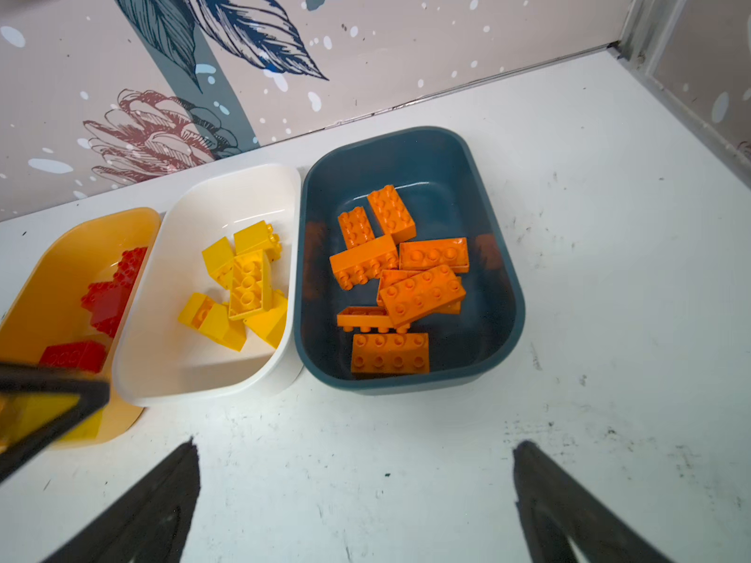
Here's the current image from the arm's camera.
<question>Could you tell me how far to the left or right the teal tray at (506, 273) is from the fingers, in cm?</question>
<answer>11 cm right</answer>
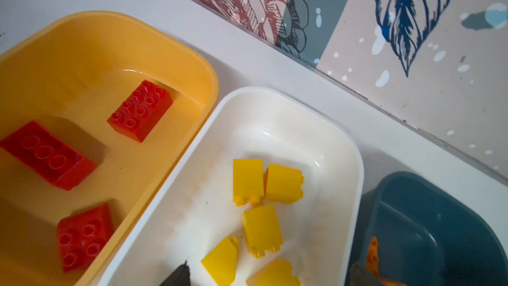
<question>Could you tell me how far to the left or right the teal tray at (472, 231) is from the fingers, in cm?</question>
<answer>23 cm right</answer>
